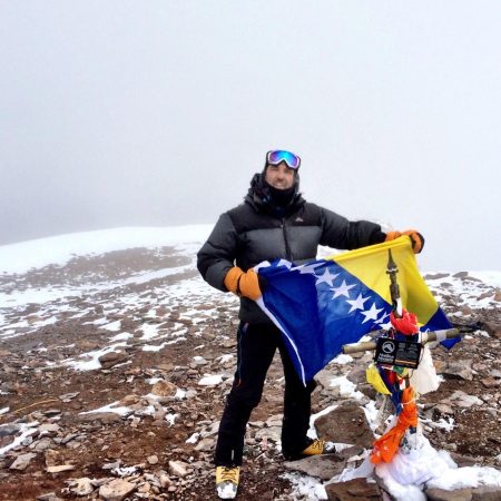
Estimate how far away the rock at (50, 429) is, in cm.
594.1
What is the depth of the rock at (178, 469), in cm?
467.0
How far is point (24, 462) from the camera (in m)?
5.023
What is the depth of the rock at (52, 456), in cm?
511.3
